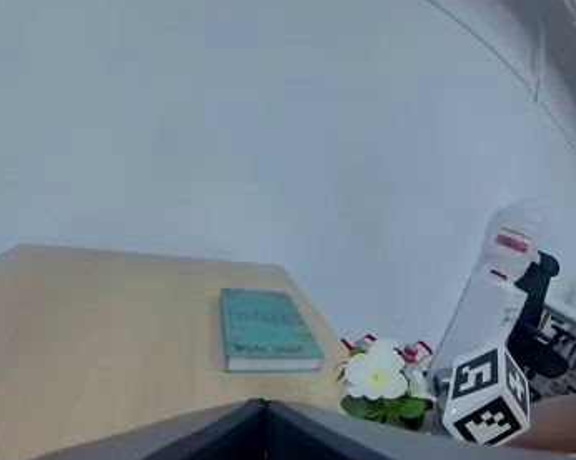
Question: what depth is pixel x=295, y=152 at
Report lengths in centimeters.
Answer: 91 cm

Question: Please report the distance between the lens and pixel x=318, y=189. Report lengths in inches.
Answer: 38 in

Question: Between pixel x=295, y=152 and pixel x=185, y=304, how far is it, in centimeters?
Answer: 65 cm

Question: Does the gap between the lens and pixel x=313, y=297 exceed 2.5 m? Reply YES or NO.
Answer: NO

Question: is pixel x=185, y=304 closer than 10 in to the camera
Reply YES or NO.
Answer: NO

